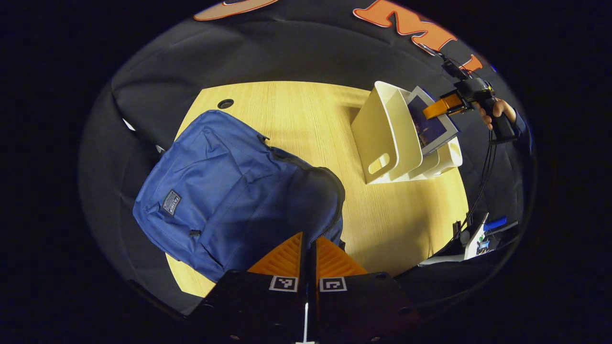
Prompt: checking depth order, the point at <215, 217> or the point at <397, 82> nearer the camera? Return JSON.
Response: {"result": "point at <215, 217>"}

Prompt: Estimate the distance that separates the blue schoolbag near <224, 191> and the point at <215, 217>. Give it in cm. Round it. Return JSON.
Response: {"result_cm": 6}

Prompt: If I drew a straight line from the point at <397, 82> to the point at <217, 151>, how long would it be in cm? Round it. Return JSON.
Response: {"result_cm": 62}

Prompt: Hey, which is nearer the camera, the point at <215, 157> or the point at <211, 224>? Return JSON.
Response: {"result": "point at <211, 224>"}

Prompt: Distance from camera to the point at <194, 185> minus distance to the point at <222, 251>: what is it in cm? Round it. Return JSON.
Response: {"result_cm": 3}

Prompt: What's the camera depth reading for the blue schoolbag near <224, 191> in cm? Round it. Return JSON.
Response: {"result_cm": 25}

Prompt: What's the distance from my viewpoint to the point at <217, 151> in cm? Round it. Return JSON.
Response: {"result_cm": 25}

